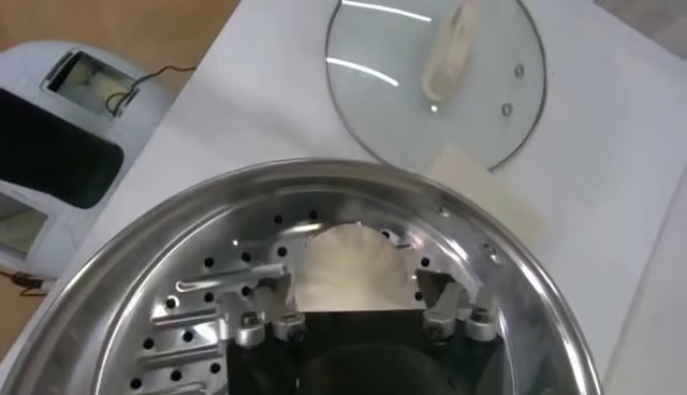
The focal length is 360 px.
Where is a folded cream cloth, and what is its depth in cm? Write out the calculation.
Position in the image: (483, 194)
Edges: (437, 157), (543, 232)
Size in the image = √((543 − 437)² + (232 − 157)²) = 130 px
Real size ≈ 16.1 cm
Depth = focal length × real size ÷ size in the image = 360 × 16.1 ÷ 130 = 44.6 cm
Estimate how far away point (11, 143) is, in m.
0.662
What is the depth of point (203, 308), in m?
0.255
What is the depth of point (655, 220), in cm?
45.2
